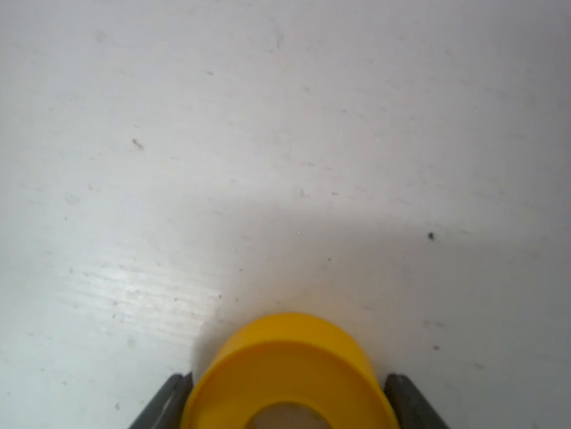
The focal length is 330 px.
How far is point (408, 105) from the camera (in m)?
0.090
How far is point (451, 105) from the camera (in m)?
0.090
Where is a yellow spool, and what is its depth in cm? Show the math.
Position in the image: (290, 358)
Edges: (184, 408), (391, 408)
Apparent size = 391 - 184 = 207 px
Physical size: about 4.6 cm
Depth = focal length * physical size / apparent size = 330 * 4.6 / 207 = 7.3 cm
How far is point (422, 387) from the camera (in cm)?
9.8
